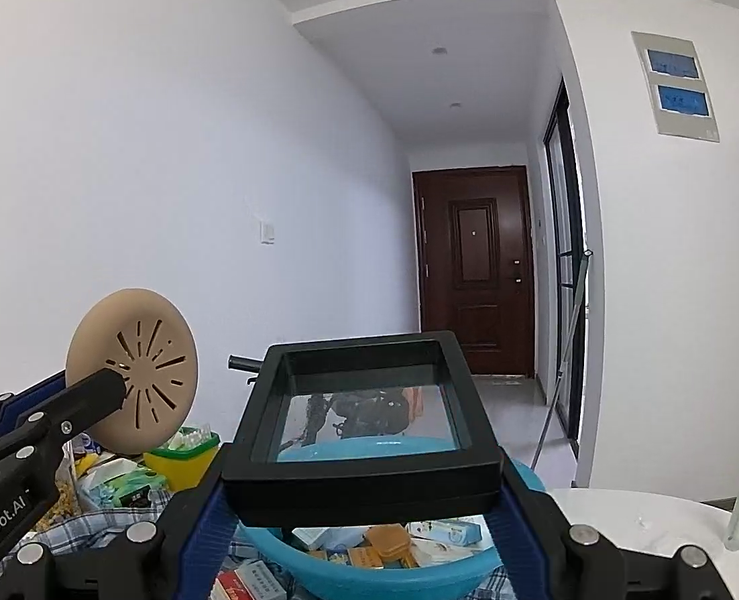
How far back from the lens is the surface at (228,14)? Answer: around 1.23m
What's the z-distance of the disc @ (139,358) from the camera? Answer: around 0.17m
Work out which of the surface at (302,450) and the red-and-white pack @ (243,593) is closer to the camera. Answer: the surface at (302,450)
